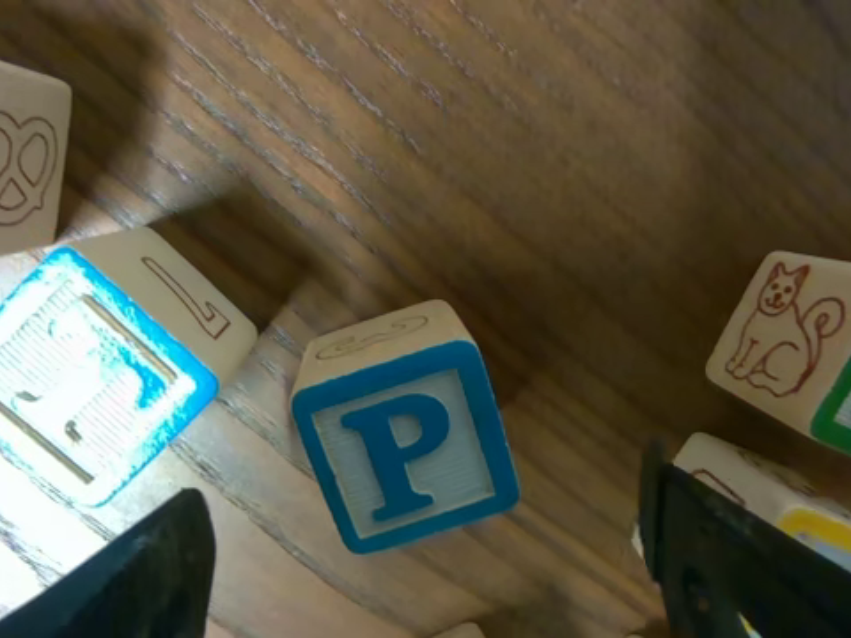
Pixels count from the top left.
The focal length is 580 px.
Prompt: what sideways move puts the gripper in line with the cube at pixel 105,353?
Response: 4.3 cm left.

Prompt: what sideways move puts the gripper in line with the block at pixel 396,415?
Response: 0.2 cm left.

Prompt: Up or down from the gripper's aim in the wrist cam: how far to the cube at pixel 105,353?
Response: 3.3 cm up.

Prompt: In the wrist cam, what up/down offset separates the end effector's pointing axis from the block at pixel 396,415?
Response: 2.2 cm up.

